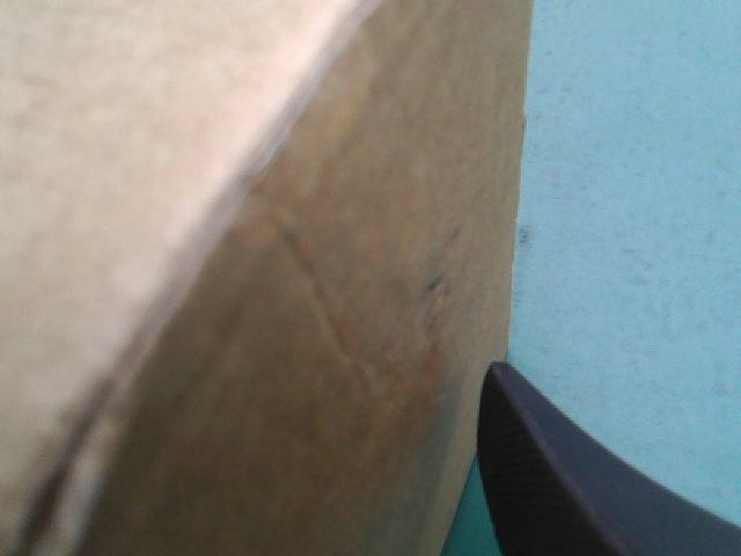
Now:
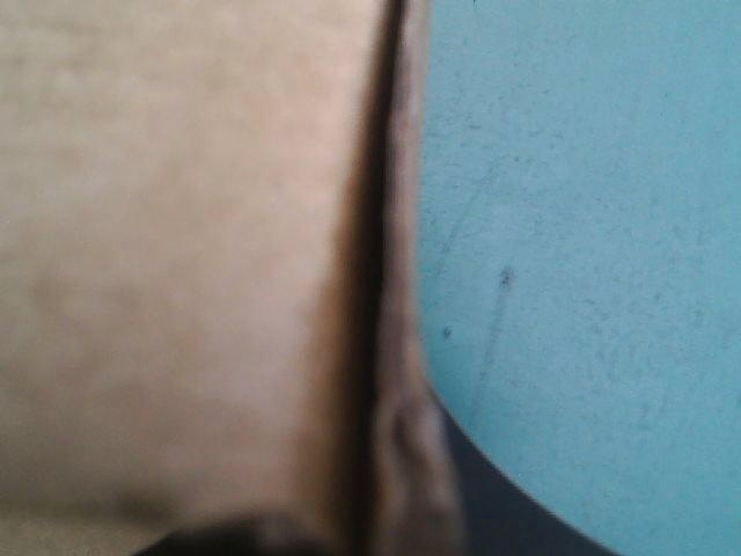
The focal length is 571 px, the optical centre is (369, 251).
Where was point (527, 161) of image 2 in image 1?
[535, 119]
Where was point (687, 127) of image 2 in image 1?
[711, 64]
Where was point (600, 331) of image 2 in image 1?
[644, 282]
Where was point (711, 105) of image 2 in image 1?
[734, 40]
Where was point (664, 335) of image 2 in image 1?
[726, 278]
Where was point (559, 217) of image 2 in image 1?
[578, 167]
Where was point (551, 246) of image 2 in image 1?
[573, 197]
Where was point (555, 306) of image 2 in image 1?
[585, 260]
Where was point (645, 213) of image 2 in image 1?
[678, 152]
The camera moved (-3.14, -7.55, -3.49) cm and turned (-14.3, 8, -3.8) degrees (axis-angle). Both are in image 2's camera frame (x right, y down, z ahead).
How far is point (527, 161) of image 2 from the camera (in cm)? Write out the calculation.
In image 1: (535, 119)
Lens distortion: small
Corrected for the turn = (535, 119) rotated by (14.3, -8, 3.8) degrees = (476, -27)
Disparity in y = -27 - 161 = -188 px
Pixels from centre = -27 - 251 = -278 px
Depth = (focal length * move down - pixels from centre * move ahead) / disparity = (571 * (-7.55) - (-278) * (-3.49)) / (-188) = (-4311.05 - 970.22) / (-188) = -5281.27 / (-188) = 28.1 cm
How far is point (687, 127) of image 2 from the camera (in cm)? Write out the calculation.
In image 1: (711, 64)
Lens distortion: small
Corrected for the turn = (711, 64) rotated by (14.3, -8, 3.8) degrees = (658, -67)
Disparity in y = -67 - 127 = -194 px
Pixels from centre = -67 - 251 = -318 px
Depth = (focal length * move down - pixels from centre * move ahead) / disparity = (571 * (-7.55) - (-318) * (-3.49)) / (-194) = (-4311.05 - 1109.82) / (-194) = -5420.87 / (-194) = 27.9 cm
